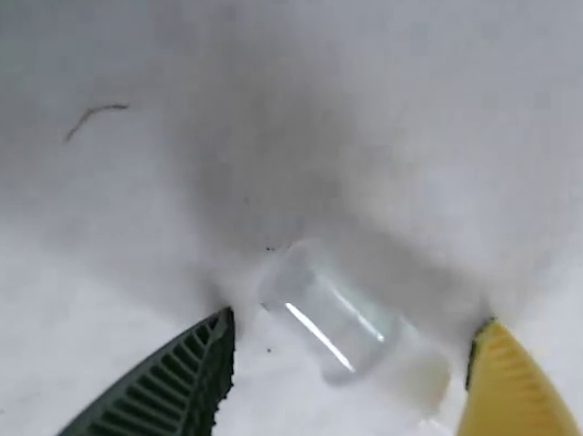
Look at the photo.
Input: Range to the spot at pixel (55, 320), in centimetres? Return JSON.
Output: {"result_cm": 12.2}
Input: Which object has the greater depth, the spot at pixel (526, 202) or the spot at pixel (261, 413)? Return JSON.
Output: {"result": "spot at pixel (261, 413)"}
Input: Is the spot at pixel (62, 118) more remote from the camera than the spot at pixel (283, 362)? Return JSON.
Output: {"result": false}
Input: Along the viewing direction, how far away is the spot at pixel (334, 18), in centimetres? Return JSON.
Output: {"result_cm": 9.0}
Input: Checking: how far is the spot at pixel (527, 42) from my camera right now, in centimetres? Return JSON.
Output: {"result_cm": 9.2}
